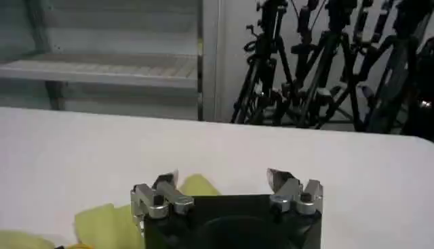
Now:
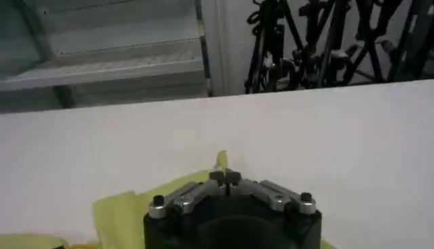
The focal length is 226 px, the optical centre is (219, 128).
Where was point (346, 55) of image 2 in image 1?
[329, 93]
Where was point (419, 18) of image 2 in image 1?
[394, 72]
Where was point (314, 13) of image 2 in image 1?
[305, 53]
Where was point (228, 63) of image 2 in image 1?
[221, 83]
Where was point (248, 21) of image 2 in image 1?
[245, 48]
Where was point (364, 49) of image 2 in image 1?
[346, 91]
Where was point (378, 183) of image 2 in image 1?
[330, 220]
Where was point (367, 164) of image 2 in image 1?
[324, 203]
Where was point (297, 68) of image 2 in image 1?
[284, 98]
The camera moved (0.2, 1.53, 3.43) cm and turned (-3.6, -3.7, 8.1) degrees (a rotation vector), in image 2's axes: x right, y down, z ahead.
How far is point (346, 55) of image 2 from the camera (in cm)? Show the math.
Match in image 1: (329, 93)
Lens distortion: small
Without the rotation = (329, 93) rotated by (3.6, 3.7, -8.1) degrees = (342, 60)
Shift in y = 60 − 55 = 5 px, too small to triangulate
Estimated depth ≈ 93.4 cm
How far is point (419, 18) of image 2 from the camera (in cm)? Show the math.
Match in image 1: (394, 72)
Lens distortion: small
Without the rotation = (394, 72) rotated by (3.6, 3.7, -8.1) degrees = (411, 26)
Shift in x = 411 − 419 = -8 px, too small to triangulate
Estimated depth ≈ 78.4 cm
